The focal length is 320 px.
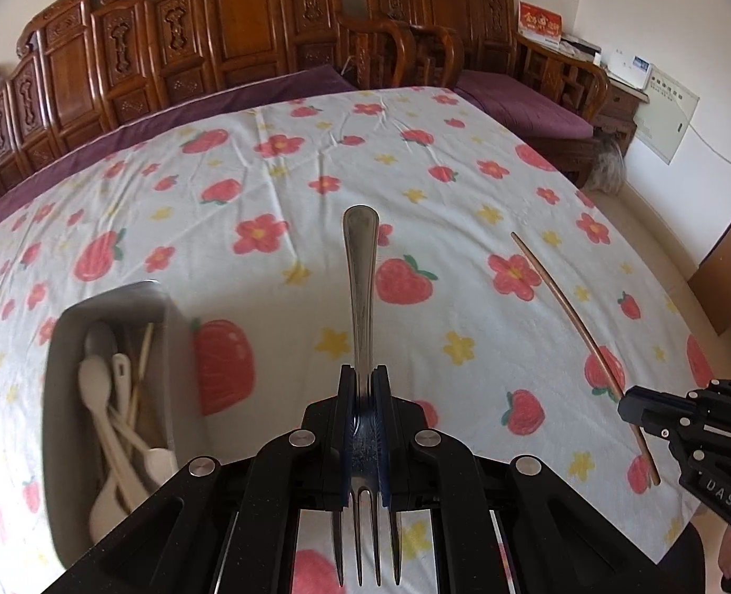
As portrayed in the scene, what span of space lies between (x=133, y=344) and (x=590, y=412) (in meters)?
0.371

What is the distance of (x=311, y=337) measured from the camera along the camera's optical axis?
0.234 m

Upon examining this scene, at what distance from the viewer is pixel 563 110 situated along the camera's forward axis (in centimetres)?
85.0

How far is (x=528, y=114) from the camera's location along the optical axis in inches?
29.19

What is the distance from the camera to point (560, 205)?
0.346m

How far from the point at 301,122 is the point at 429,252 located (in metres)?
0.318

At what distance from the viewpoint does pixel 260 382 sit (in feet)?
0.695

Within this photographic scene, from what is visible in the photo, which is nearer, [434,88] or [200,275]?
[200,275]

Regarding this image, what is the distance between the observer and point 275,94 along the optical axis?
790mm

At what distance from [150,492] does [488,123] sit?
2.116ft

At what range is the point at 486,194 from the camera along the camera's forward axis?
34.4cm

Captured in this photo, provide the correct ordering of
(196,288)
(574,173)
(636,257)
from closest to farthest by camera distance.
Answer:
(196,288) → (636,257) → (574,173)

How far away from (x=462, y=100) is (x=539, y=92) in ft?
2.784

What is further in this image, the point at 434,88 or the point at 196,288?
the point at 434,88

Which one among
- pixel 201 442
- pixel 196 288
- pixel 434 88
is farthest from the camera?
pixel 434 88

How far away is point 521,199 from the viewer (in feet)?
1.131

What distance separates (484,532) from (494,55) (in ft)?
5.195

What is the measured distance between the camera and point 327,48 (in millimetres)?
903

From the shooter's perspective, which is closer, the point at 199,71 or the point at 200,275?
the point at 200,275

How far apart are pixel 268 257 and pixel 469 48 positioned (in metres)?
1.349

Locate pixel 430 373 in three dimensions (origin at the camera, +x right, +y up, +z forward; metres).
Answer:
(0.046, -0.054, 0.220)

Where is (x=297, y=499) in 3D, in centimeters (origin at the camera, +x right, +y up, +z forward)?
(-1.7, -4.9, 6.7)

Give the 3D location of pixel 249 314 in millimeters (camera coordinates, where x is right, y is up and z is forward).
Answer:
(-91, -14, 243)
